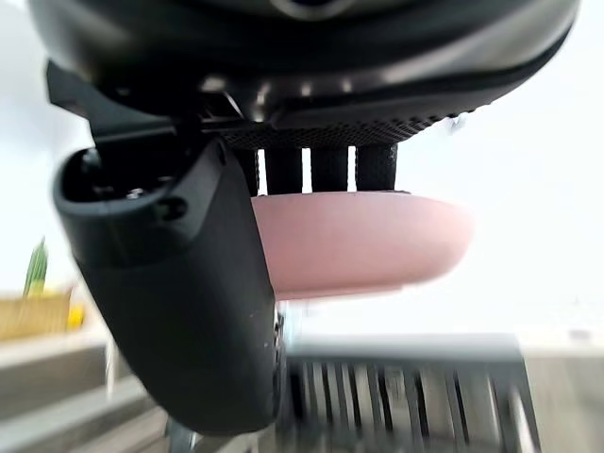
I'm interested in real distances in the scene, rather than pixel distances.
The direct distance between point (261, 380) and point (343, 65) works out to 67mm.
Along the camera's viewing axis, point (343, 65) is 45mm out.
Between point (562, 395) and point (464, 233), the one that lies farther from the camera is point (562, 395).
